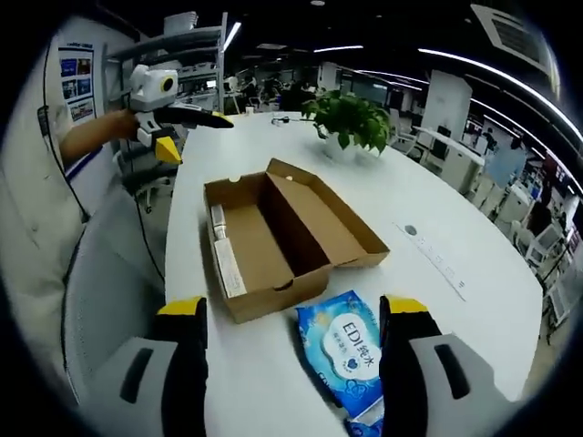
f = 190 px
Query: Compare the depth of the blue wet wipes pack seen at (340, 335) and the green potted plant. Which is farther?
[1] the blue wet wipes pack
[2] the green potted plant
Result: [2] the green potted plant
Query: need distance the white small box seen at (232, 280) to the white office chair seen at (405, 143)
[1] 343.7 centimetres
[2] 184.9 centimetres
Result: [1] 343.7 centimetres
